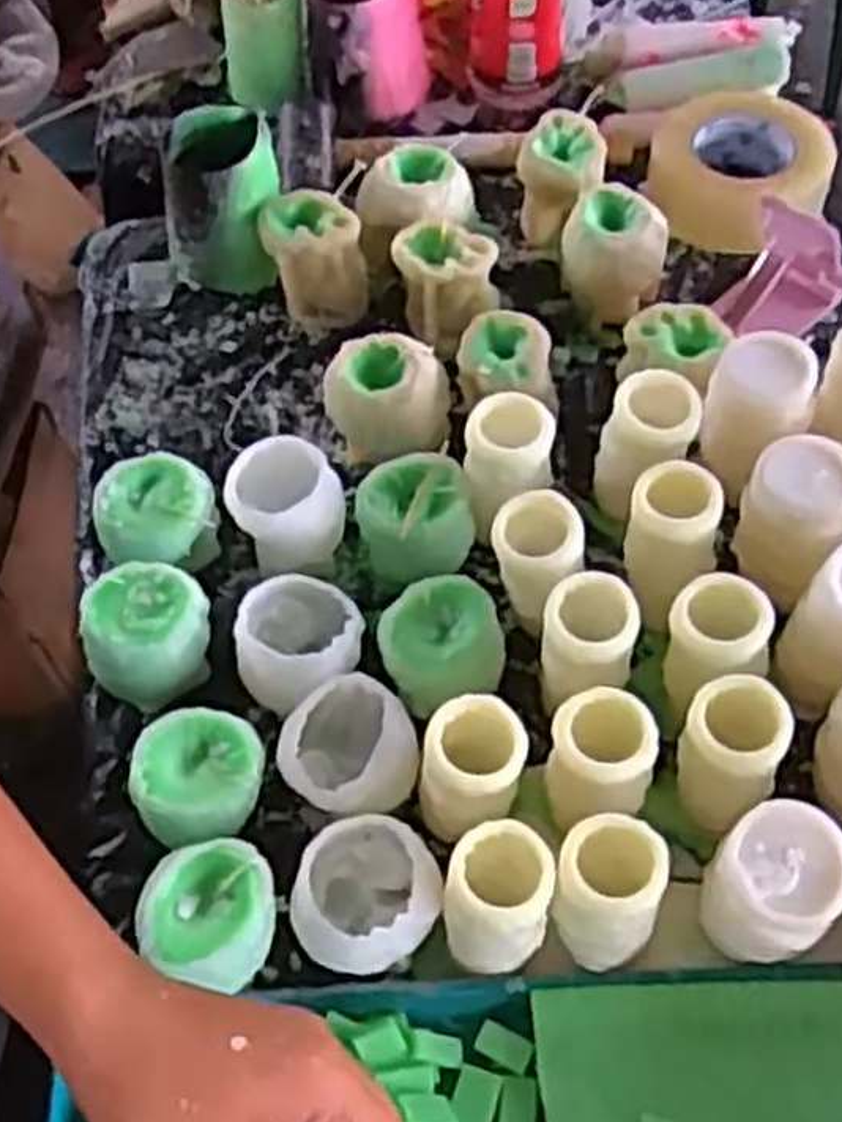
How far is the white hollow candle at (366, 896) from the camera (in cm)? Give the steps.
Opposite edges: (366, 815), (366, 978)
Physical span ≈ 8.6 cm
Span in the image = 978 - 815 = 163 px
Focal length ≈ 1200 px
Distance from the camera = focal length · physical span / span in the image = 1200 · 8.6 / 163 = 63.3 cm
